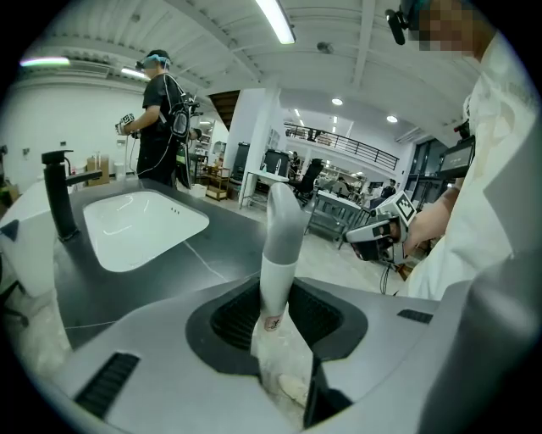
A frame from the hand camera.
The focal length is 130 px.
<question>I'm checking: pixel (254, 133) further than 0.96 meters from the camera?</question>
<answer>yes</answer>
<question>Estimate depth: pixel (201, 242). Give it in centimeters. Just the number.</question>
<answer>25</answer>
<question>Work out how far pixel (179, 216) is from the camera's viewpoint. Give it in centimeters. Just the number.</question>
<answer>33</answer>
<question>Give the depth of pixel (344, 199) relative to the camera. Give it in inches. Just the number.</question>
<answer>81</answer>
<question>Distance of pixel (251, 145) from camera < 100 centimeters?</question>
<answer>no</answer>
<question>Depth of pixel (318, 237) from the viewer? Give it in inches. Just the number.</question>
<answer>86</answer>
